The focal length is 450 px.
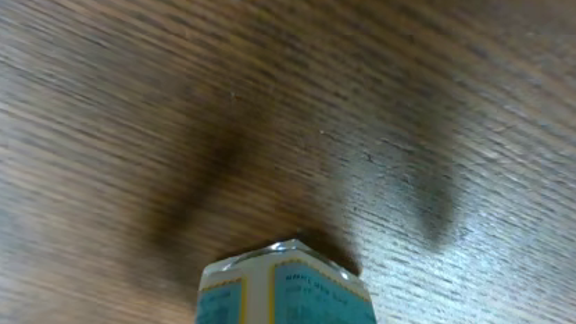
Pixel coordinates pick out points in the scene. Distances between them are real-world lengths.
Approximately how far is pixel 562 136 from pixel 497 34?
2.7cm

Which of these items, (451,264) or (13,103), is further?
(451,264)

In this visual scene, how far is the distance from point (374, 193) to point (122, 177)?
53 millimetres

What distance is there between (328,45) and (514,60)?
3.4 cm

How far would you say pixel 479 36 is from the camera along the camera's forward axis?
3.18 inches

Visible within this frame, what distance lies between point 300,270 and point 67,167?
52mm

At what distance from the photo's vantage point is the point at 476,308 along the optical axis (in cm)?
11.5

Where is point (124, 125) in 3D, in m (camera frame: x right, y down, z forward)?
(-0.031, -0.007, 0.086)

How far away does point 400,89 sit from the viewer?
0.085 metres

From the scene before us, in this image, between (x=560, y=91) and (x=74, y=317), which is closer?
(x=560, y=91)

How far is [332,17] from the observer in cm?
7.8

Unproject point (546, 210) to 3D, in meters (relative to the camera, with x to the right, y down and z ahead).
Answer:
(0.057, 0.011, 0.100)

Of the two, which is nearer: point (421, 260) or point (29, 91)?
point (29, 91)

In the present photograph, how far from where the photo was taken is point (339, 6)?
0.253ft

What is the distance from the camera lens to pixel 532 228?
102mm

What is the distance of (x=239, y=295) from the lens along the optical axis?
91 mm

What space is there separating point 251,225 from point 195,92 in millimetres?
32

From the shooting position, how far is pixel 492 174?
95mm

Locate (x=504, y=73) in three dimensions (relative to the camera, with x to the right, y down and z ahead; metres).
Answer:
(0.039, -0.016, 0.084)

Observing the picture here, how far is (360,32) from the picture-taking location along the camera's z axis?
0.260 ft
